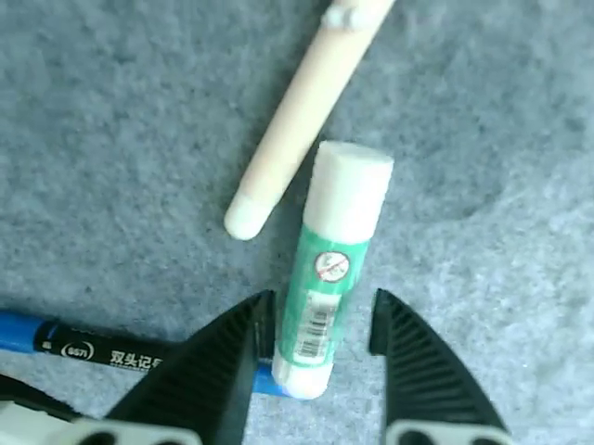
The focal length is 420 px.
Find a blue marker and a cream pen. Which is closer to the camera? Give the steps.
Blue marker: pixel (56, 341), depth ≈ 14.5 cm
Cream pen: pixel (297, 120), depth ≈ 10.7 cm
Comparison: 10.7 < 14.5
Answer: cream pen
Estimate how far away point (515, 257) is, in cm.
12.8
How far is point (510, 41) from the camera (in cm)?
10.2
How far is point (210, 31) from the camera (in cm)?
10.5
